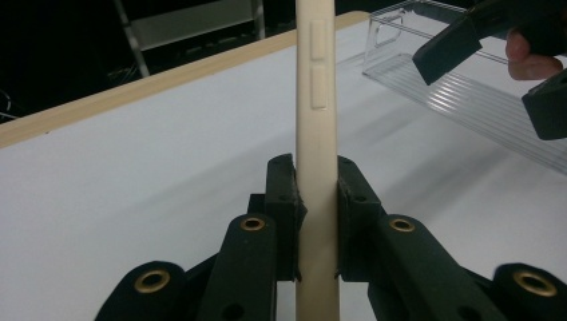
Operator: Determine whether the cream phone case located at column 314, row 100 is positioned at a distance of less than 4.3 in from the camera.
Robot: Yes
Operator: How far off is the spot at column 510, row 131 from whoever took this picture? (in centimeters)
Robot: 29.0 cm
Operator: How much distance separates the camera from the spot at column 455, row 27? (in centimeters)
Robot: 18.7 cm
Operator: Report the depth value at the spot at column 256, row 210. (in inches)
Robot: 3.5 in
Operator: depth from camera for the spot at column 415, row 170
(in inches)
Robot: 10.2 in
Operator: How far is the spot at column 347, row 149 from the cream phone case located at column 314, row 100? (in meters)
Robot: 0.201 m
